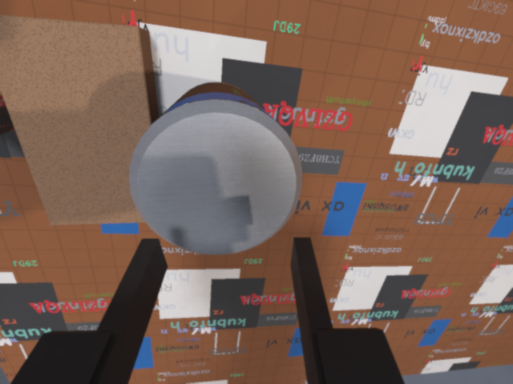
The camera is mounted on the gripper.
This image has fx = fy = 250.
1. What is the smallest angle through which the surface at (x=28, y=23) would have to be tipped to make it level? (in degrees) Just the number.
1
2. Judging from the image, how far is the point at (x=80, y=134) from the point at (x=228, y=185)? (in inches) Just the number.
4.9
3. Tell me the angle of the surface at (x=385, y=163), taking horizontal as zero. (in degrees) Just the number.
0
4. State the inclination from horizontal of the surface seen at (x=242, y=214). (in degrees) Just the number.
0
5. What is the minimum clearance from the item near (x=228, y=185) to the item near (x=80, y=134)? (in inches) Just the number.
0.3
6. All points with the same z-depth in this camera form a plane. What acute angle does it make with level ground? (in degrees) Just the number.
28
